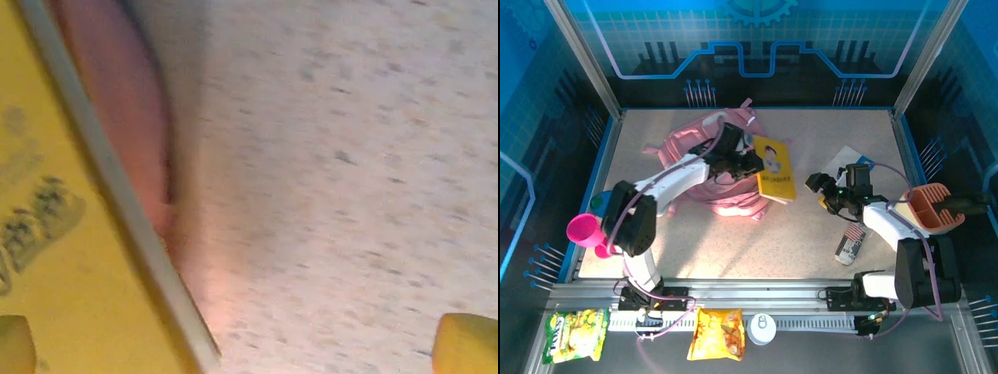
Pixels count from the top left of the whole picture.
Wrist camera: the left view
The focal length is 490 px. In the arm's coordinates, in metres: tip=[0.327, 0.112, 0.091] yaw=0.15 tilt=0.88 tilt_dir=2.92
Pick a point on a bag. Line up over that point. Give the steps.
Bag: pixel (118, 80)
Going straight down, the gripper lands at: (434, 240)
Error right in the picture ≈ -0.143 m
Error up in the picture ≈ 0.048 m
Picture right, in the arm's axes = (cos(yaw), sin(yaw)) = (cos(0.15), sin(0.15)) = (0.989, 0.149)
Picture up, in the arm's axes = (-sin(yaw), cos(yaw)) = (-0.149, 0.989)
Move = error right × picture right + error up × picture up = -0.143 × (0.989, 0.149) + 0.048 × (-0.149, 0.989) = (-0.149, 0.026) m
Goal = tip + move = (0.327, 0.112) + (-0.149, 0.026) = (0.178, 0.138) m
Length of the move = √((-0.149)² + 0.026²) = 0.151 m
Lined up before the move (within 0.02 m)? 0.151 ≥ 0.02, so no
